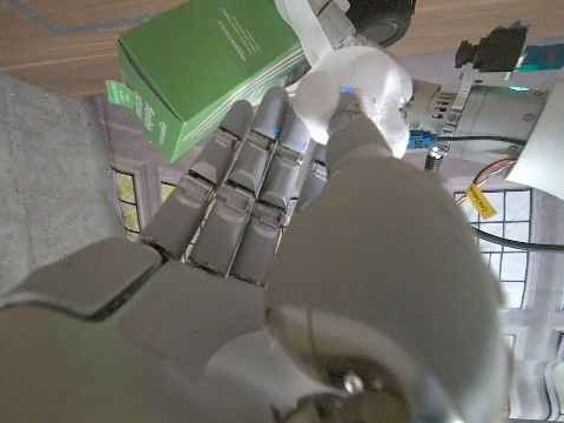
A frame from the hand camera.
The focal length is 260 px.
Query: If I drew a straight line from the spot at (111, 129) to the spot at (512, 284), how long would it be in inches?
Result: Around 42.7 in
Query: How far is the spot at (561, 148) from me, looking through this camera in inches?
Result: Around 8.2 in
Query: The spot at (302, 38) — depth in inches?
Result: Around 8.8 in
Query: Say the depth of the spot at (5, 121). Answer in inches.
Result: Around 20.3 in
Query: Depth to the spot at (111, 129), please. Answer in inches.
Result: Around 27.0 in
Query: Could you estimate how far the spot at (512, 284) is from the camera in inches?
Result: Around 26.5 in
